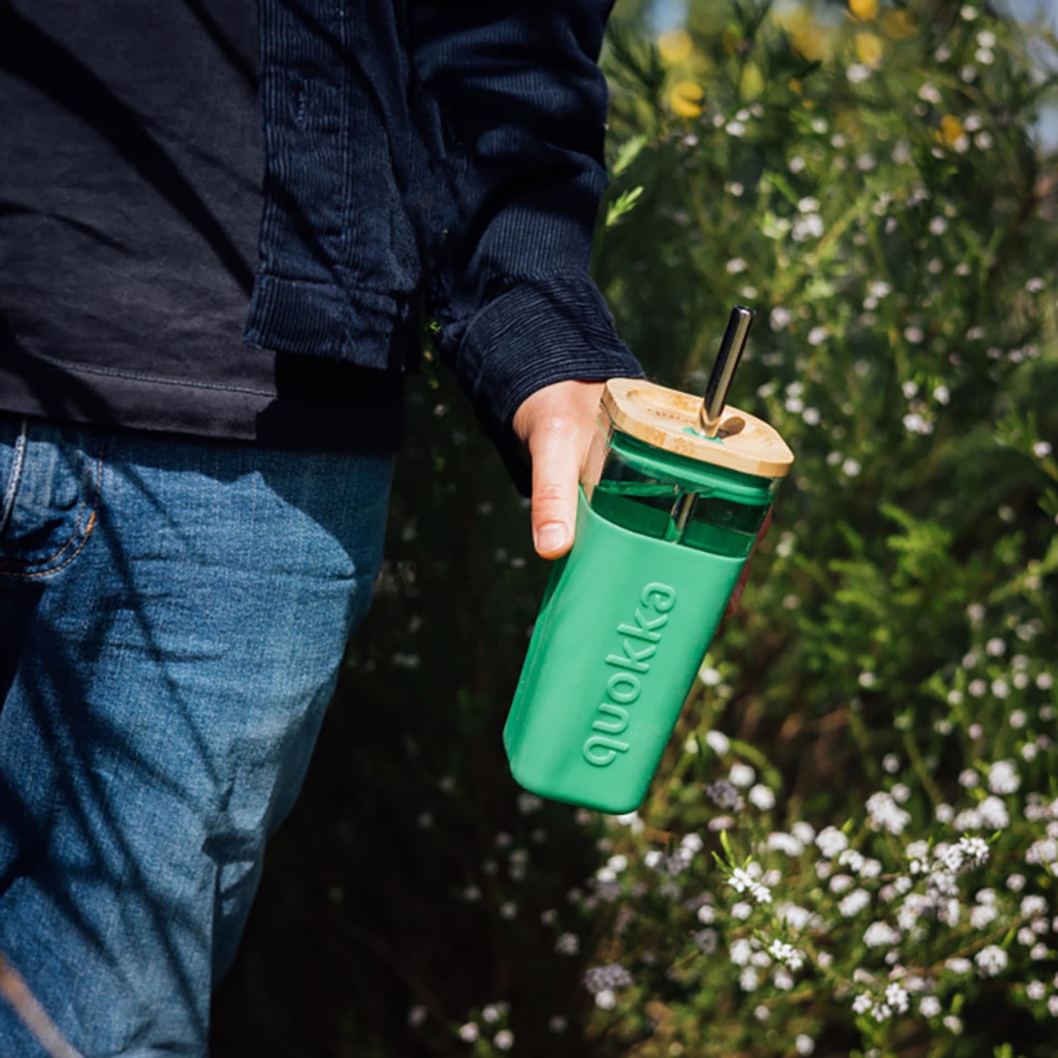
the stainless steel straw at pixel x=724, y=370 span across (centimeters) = 0.9
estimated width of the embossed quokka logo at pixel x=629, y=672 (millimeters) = 16
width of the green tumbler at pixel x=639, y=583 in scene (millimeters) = 69
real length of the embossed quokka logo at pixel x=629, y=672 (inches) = 3.2
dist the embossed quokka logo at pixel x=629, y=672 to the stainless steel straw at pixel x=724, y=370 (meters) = 0.133
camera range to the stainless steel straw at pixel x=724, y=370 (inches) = 25.5
